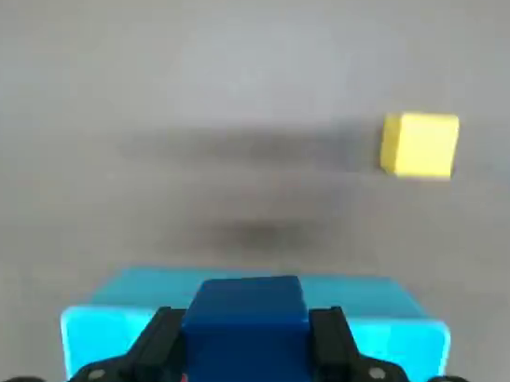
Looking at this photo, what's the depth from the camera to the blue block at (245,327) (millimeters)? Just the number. 122
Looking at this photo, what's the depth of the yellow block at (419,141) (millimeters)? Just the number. 305
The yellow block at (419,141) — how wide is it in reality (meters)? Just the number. 0.06
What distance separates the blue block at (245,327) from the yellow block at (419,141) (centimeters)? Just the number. 25
